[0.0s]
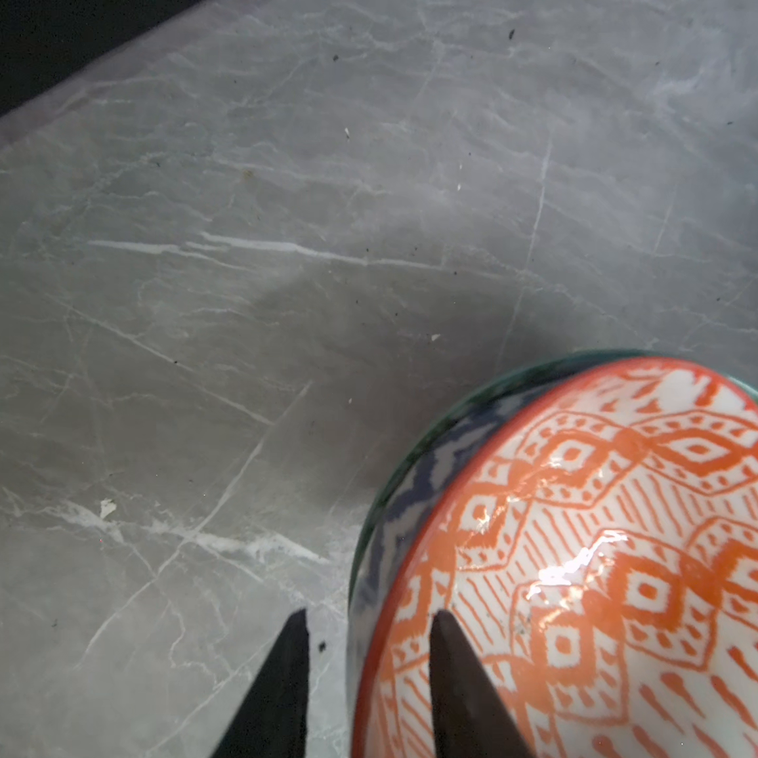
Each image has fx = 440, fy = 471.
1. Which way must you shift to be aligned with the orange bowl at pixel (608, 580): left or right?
Should be right.
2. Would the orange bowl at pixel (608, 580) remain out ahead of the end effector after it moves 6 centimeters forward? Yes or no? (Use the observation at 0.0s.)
No
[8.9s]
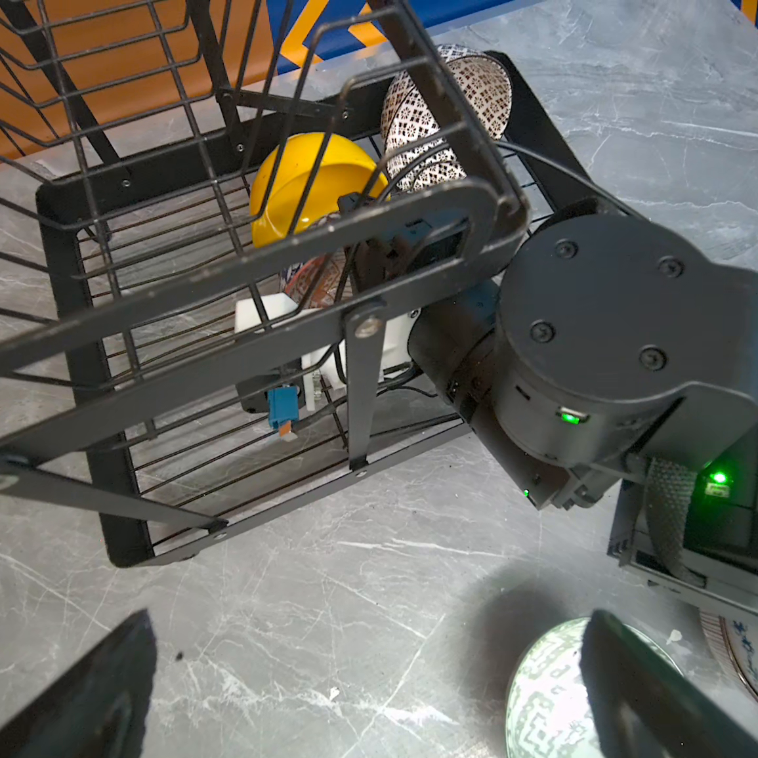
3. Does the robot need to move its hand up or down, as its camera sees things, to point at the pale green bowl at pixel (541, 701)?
That's a move down.
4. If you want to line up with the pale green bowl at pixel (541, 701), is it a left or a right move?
Right, as far as I can tell.
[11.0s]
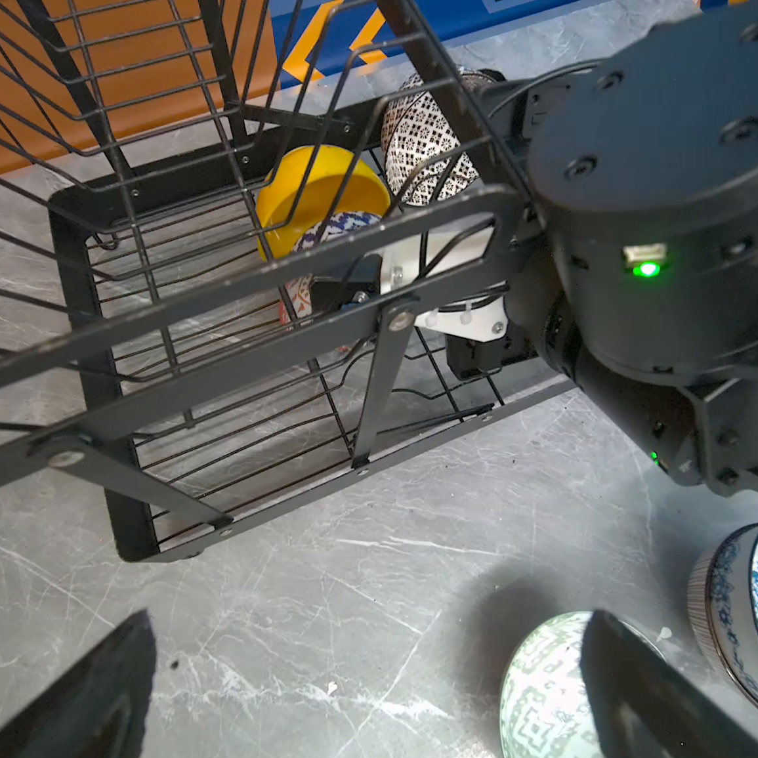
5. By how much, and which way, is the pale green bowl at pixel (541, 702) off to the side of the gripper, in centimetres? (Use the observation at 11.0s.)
12.2 centimeters to the right to line up with the pale green bowl at pixel (541, 702).
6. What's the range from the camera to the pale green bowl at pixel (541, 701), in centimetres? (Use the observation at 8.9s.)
Roughly 30.0 centimeters.
